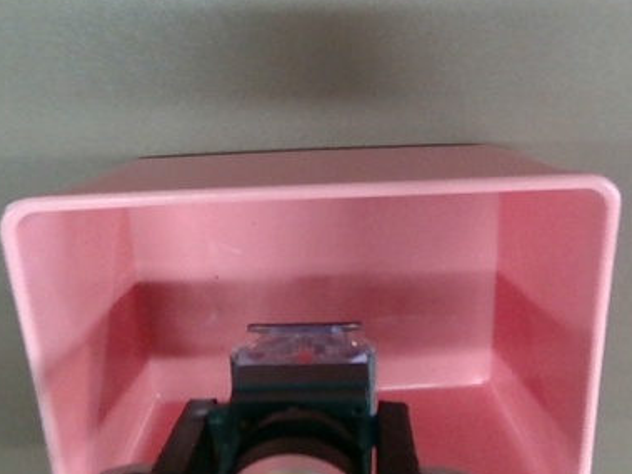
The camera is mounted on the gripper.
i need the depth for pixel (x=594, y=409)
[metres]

About 0.17 m.

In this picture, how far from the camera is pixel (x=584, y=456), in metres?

The camera is 0.18 m from pixel (x=584, y=456).

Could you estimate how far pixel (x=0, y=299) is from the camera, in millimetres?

Maybe 234 mm.

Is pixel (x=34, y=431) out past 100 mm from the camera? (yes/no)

yes

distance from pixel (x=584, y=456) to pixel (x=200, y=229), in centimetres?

Best guess: 14 cm.

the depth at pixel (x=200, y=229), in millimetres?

It's roughly 226 mm from the lens.

